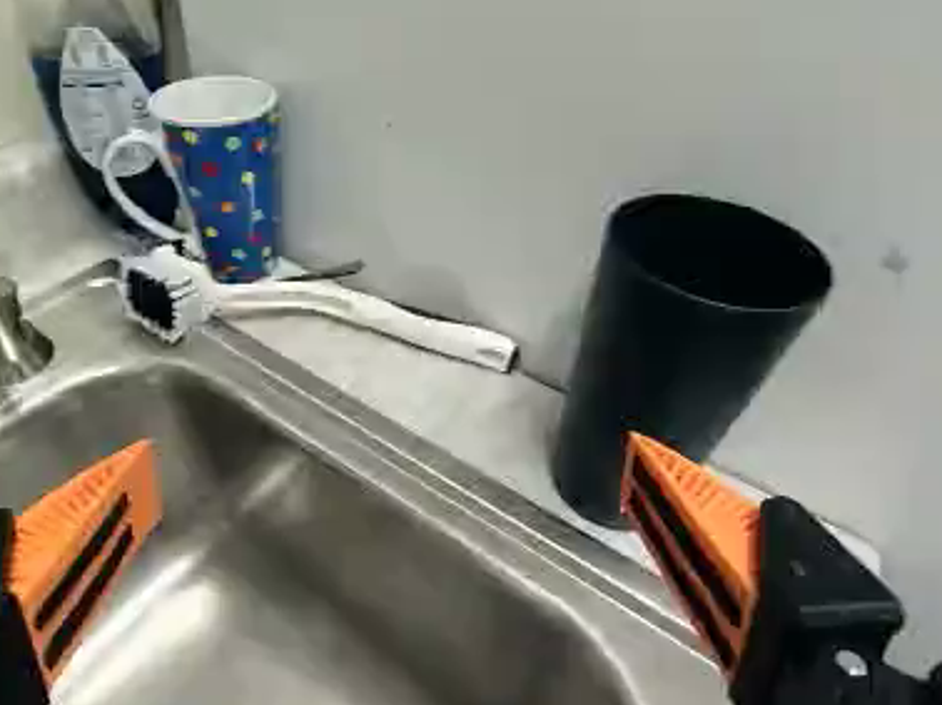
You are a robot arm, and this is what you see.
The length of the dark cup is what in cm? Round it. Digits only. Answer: 17
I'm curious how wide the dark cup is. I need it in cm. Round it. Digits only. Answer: 8
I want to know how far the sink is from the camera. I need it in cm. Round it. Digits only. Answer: 46
